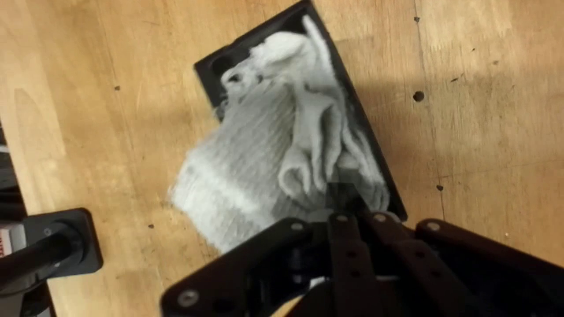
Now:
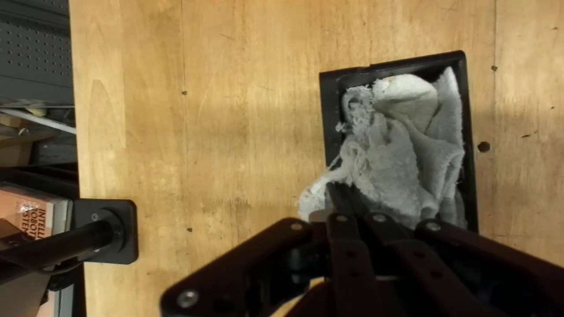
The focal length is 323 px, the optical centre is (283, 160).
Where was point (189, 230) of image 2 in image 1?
[151, 226]
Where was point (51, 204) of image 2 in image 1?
[6, 230]
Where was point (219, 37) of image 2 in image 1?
[142, 24]
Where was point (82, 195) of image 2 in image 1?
[29, 212]
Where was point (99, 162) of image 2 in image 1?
[41, 175]
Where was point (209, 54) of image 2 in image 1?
[136, 43]
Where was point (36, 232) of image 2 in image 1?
out of view
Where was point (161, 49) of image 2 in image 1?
[82, 44]
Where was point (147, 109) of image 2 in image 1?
[81, 111]
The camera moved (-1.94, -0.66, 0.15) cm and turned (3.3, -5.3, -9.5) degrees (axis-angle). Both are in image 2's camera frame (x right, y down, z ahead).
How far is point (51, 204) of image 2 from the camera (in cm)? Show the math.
In image 1: (6, 230)
Lens distortion: small
Without the rotation = (6, 230) rotated by (-3.3, 5.3, 9.5) degrees = (43, 202)
Disparity in x = 43 - 51 = -8 px, too small to triangulate
Depth ≈ 84.7 cm
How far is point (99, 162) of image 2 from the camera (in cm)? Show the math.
In image 1: (41, 175)
Lens distortion: small
Without the rotation = (41, 175) rotated by (-3.3, 5.3, 9.5) degrees = (84, 157)
Disparity in x = 84 - 99 = -15 px
Pixels from centre = 84 - 283 = -199 px
Depth = (focal length * move right - pixels from centre * move ahead) / disparity = (323 * (-1.94) - (-199) * 0.15) / (-15) = (-626.62 - (-29.85)) / (-15) = -596.77 / (-15) = 39.8 cm
